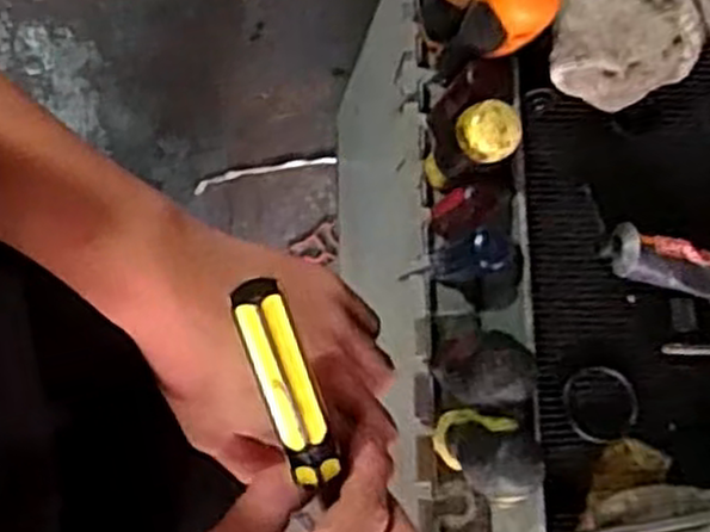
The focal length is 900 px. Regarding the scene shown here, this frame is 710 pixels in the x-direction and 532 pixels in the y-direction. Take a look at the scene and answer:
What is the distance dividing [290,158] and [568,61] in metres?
1.018

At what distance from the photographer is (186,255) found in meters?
0.368

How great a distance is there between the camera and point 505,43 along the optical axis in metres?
0.395

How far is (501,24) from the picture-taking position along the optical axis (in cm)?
38.7

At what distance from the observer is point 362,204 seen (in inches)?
55.57

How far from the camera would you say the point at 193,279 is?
1.200ft

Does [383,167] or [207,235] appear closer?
[207,235]

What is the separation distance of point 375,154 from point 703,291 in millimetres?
1005

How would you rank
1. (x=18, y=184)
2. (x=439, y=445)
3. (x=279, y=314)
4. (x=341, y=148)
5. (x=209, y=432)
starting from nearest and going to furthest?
(x=279, y=314) < (x=18, y=184) < (x=209, y=432) < (x=439, y=445) < (x=341, y=148)

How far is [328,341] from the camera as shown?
0.389m

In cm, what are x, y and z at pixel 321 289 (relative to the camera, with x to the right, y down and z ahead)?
(-1.5, 1.0, 39.8)

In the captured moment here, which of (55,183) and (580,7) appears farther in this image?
(580,7)

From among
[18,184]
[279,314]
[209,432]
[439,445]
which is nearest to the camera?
[279,314]

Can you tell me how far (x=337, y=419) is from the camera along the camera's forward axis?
0.381 metres

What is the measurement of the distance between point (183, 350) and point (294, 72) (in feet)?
3.682

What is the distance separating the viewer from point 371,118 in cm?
141.9

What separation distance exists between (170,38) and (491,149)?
1143 millimetres

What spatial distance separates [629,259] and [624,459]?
0.090 meters

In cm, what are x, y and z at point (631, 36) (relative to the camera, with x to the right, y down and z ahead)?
(12.4, -10.4, 41.8)

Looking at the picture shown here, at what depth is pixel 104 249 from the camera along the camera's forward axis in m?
0.360

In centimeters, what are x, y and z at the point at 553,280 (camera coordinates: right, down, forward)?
(9.1, 0.6, 44.0)

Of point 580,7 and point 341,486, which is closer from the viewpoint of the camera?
point 341,486

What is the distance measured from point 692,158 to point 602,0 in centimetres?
9.2
